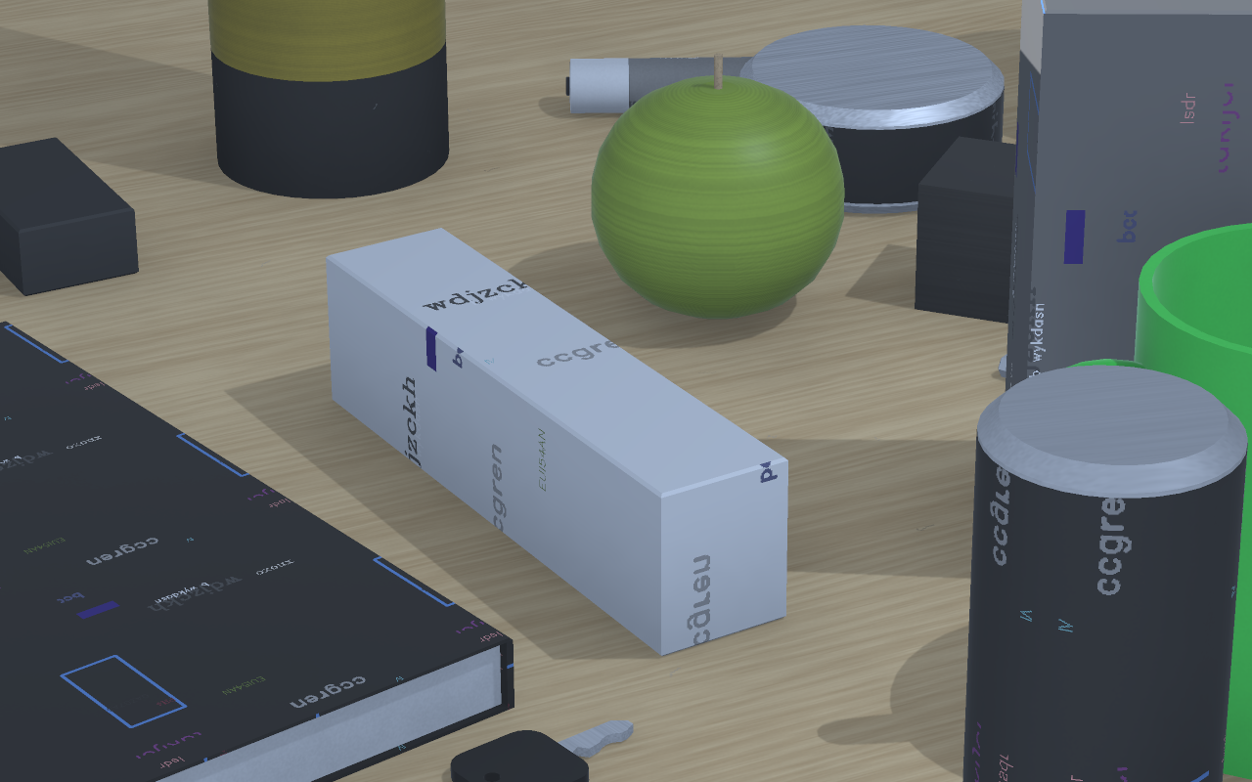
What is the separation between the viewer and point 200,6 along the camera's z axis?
4.379 feet

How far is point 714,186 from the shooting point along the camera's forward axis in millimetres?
1043

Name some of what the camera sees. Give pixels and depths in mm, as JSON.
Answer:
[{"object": "can", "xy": [886, 102], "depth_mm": 1148}]

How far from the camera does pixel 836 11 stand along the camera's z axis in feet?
4.351

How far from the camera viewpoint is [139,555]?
91.3 centimetres

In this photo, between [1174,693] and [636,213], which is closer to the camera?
[1174,693]

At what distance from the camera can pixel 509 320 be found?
0.977 m

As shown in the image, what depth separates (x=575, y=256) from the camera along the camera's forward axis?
1.128m

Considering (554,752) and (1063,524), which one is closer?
(1063,524)

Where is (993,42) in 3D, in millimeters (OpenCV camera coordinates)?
(130, -123, 1296)

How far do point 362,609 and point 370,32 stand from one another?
0.310 m

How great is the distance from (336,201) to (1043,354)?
0.327 metres

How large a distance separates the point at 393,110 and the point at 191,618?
1.041 feet

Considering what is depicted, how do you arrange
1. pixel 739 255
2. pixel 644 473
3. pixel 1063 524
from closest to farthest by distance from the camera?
pixel 1063 524 < pixel 644 473 < pixel 739 255

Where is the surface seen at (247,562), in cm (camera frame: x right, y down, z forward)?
(-9.4, 4.3, 90.9)

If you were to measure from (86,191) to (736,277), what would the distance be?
210 millimetres

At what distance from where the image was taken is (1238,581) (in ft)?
2.731

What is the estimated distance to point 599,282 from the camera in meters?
1.110
